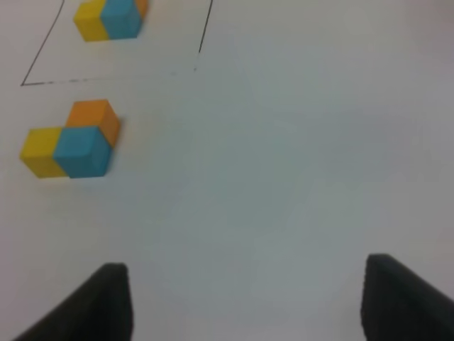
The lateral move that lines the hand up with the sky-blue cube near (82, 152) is 0.140 m to the left.
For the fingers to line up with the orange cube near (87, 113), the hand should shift 0.145 m to the left.
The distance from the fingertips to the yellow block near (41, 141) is 0.395 m.
